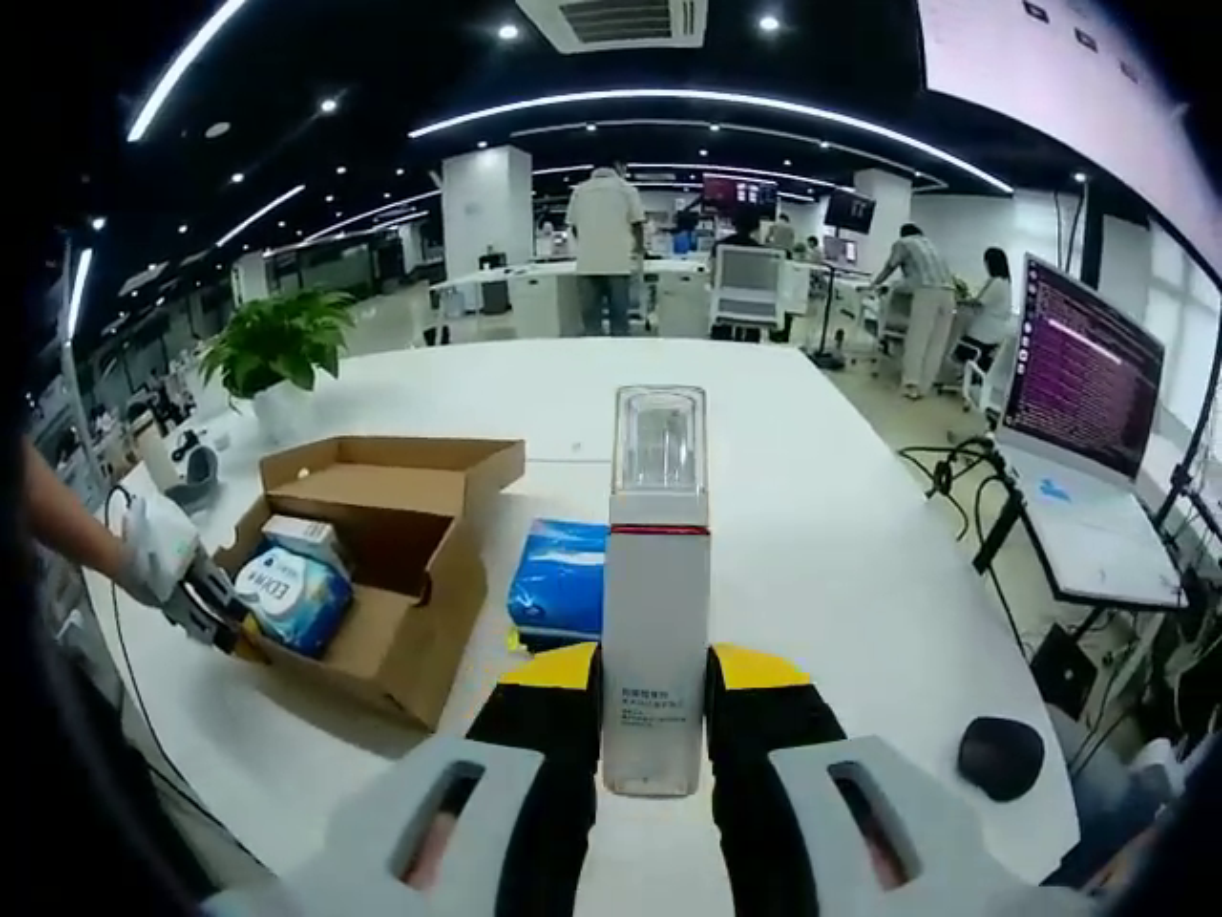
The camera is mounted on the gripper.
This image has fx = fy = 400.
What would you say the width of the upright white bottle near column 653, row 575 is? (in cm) 2.7 cm
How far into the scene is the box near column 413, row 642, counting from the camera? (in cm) 21.2 cm
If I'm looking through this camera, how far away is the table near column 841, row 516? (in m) 0.430 m
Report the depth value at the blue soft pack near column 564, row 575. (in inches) 11.2 in
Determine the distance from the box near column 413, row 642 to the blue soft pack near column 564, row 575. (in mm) 121 mm
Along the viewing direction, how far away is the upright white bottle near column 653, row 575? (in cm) 10.2 cm
